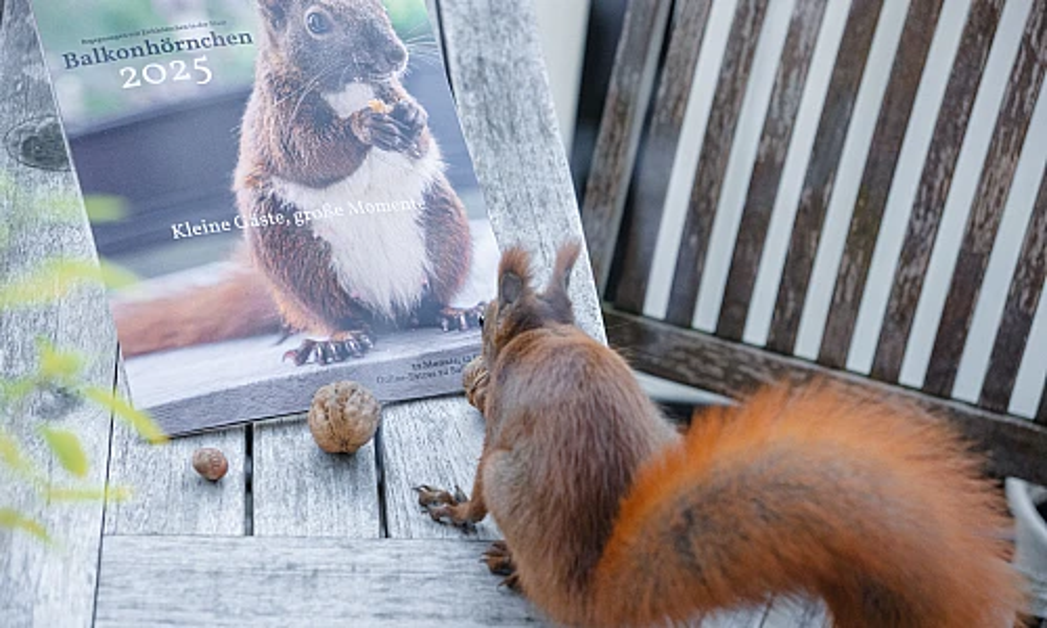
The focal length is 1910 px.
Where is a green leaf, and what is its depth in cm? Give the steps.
Location: (126, 413)
Endpoints: (84, 388), (166, 440)
Apparent size = √((166 - 84)² + (440 - 388)²) = 97 px
Real size ≈ 3.4 cm
Depth = focal length · real size / apparent size = 1910 · 3.4 / 97 = 66.9 cm
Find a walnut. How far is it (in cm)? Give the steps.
Location: (344, 417)
Endpoints: (327, 451), (359, 386)
Apparent size = √((359 - 327)² + (451 - 386)²) = 72 px
Real size ≈ 3.7 cm
Depth = focal length · real size / apparent size = 1910 · 3.7 / 72 = 98.2 cm
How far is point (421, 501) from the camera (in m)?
0.961
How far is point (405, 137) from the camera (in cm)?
110.4
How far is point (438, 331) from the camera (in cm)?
107.0
